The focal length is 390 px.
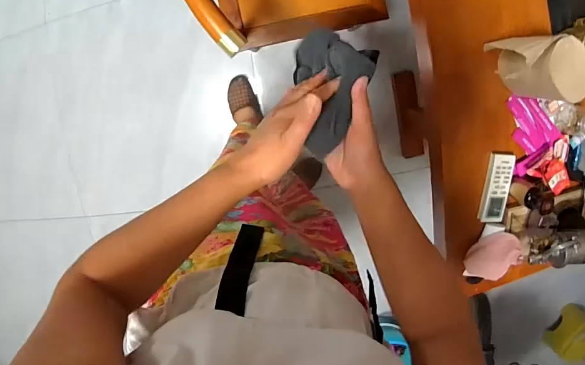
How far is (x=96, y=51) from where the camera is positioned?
118.2 centimetres

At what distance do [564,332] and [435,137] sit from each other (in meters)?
1.74

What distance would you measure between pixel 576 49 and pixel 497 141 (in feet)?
0.72

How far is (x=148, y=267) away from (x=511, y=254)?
0.59 m

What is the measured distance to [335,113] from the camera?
16.92 inches

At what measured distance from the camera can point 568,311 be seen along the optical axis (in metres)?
1.62

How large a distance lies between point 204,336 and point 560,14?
2.402 feet

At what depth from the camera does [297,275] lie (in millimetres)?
450

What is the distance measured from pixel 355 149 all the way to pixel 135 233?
25.7 centimetres

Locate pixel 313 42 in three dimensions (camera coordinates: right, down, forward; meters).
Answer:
(0.028, -0.183, 0.483)

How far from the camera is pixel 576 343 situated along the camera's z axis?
5.033 ft

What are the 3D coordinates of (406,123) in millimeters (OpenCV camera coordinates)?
(392, -193, 1264)

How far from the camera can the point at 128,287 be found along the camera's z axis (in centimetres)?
36.0

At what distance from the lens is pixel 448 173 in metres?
0.61

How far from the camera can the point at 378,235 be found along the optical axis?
433 mm

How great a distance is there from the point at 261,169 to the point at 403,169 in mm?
1072

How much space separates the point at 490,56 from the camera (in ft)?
1.79

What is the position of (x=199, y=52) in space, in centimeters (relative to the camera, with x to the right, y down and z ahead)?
(-31.2, -42.4, 119.3)
